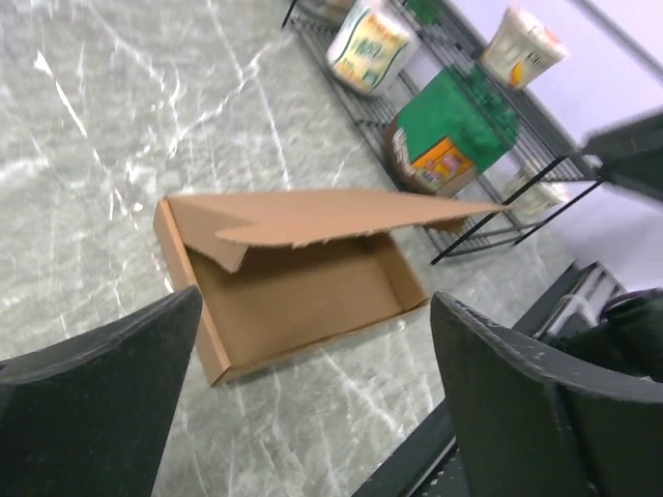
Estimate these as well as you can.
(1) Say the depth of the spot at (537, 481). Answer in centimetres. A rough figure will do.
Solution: Around 7 cm.
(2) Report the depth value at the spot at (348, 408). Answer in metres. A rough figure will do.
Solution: Close to 0.30 m.
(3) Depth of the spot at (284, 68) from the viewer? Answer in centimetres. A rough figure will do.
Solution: Close to 53 cm.
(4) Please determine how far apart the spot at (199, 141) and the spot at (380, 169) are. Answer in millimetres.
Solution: They're about 226 mm apart.
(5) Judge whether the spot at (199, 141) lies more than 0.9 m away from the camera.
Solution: No.
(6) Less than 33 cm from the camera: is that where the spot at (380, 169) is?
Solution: No.
